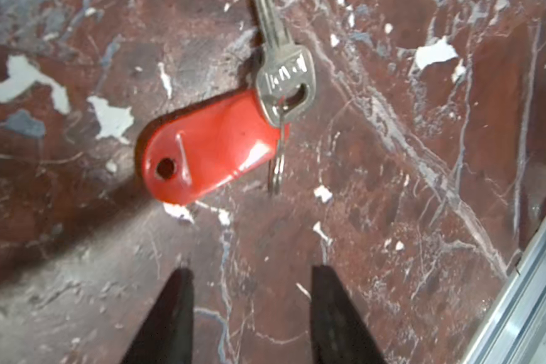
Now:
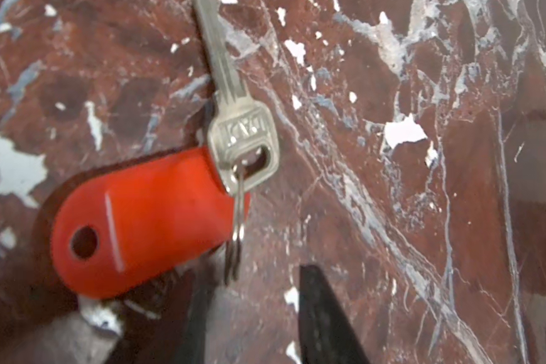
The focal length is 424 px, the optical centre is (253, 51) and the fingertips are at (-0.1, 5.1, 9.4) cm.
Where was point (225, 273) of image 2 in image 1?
[268, 181]
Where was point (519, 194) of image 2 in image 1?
[544, 94]
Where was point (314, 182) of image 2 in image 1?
[345, 106]
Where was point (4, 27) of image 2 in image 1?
[90, 11]
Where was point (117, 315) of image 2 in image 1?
[190, 210]
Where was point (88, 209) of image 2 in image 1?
[166, 146]
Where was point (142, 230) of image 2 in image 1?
[206, 157]
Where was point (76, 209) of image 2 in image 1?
[158, 146]
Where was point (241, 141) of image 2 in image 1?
[283, 82]
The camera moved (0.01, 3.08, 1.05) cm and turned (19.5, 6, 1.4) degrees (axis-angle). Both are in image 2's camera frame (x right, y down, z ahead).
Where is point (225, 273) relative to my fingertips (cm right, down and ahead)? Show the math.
In image 1: (268, 181)
Lens distortion: small
With the camera's turn undone = (268, 181) rotated by (-19.5, -6, -1.4) degrees = (227, 366)
Parallax in y = 366 − 273 = 93 px
Pixels from centre = 366 − 51 = 315 px
Depth = (focal length × move down − pixels from centre × move ahead) / parallax = (424 × 3.08 − 315 × 1.05) / 93 = (1305.92 − 330.75) / 93 = 975.17 / 93 = 10.5 cm
Right of the camera ≈ -0.7 cm
Down from the camera ≈ 5.1 cm
From the fingertips = (right, down, depth) − fingertips = (-0.7, 5.1, 10.5) − (-0.1, 5.1, 9.4) = (-0.6, 0.0, 1.1) cm
Between the fingers? maybe
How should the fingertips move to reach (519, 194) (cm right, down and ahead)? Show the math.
In image 1: (544, 94)
Lens distortion: small, but non-square pixels can throw off triangulation
Depth ≈ 22.0 cm
Right of the camera ≈ 13.9 cm
Down from the camera ≈ 6.9 cm
From the fingertips = (right, down, depth) − fingertips = (13.9, 6.9, 22.0) − (-0.1, 5.1, 9.4) = (14.0, 1.8, 12.6) cm
Between the fingers? no
